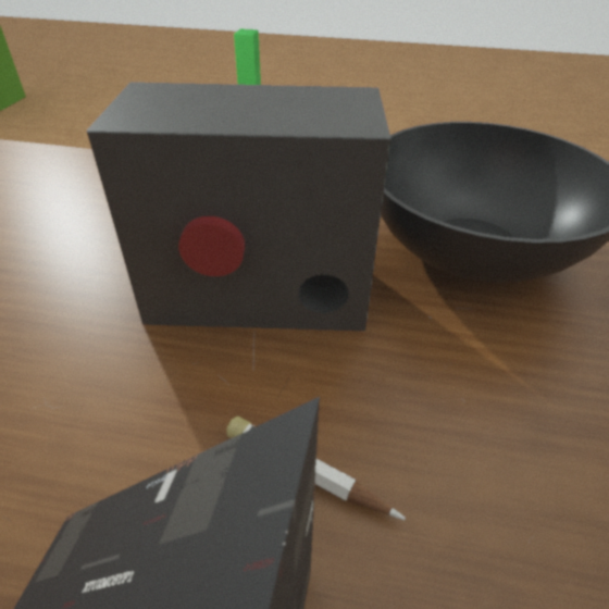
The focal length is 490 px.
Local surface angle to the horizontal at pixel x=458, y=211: 13 deg
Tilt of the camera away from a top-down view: 48 deg
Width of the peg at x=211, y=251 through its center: 3.2 cm
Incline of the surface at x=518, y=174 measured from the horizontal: 58 deg
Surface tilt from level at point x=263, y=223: 90 deg
